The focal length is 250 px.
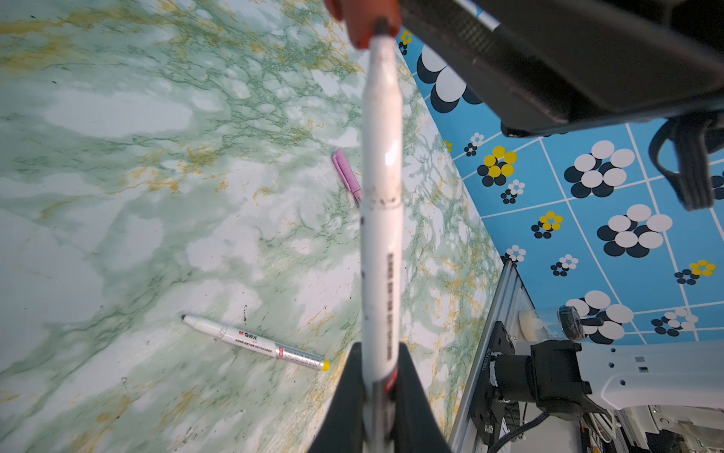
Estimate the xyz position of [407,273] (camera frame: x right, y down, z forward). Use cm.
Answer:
(4.5, 8.8, 37.5)

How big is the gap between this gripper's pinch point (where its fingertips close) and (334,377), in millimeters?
191

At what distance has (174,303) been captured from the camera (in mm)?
183

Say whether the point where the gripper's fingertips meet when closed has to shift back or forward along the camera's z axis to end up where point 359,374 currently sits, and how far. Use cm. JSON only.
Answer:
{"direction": "back", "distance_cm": 1.8}

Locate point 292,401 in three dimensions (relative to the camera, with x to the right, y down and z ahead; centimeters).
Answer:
(-7.3, 15.3, 21.7)

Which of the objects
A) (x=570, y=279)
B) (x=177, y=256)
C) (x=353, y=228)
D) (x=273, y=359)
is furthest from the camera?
(x=570, y=279)

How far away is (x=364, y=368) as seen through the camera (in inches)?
2.66

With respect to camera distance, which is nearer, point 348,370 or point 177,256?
point 348,370

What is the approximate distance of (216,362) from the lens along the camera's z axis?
0.190 m

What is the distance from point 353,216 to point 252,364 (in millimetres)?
182

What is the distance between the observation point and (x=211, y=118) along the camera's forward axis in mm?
243

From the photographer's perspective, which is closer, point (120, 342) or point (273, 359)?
point (120, 342)

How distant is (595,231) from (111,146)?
78.4cm

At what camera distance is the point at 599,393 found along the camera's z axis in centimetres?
31.3

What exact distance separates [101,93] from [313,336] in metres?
0.252

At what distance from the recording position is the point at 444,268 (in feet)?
1.461

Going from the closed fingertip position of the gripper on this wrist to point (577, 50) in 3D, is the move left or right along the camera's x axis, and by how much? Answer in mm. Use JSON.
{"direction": "right", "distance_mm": 44}

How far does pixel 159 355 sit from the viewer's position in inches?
6.69

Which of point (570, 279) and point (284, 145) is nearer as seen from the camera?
point (284, 145)

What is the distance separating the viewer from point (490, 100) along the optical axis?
8.2cm

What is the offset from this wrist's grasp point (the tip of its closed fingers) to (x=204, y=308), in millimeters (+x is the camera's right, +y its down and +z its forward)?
(-133, 20, 101)

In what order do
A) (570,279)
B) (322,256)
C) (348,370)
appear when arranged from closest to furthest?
(348,370) < (322,256) < (570,279)

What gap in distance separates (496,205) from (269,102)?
0.579 m

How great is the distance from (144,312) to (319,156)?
216mm

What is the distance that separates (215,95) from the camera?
0.833ft

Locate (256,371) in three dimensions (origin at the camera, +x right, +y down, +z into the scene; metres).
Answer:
(-0.099, 0.123, 0.206)

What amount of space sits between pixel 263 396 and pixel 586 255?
27.29 inches
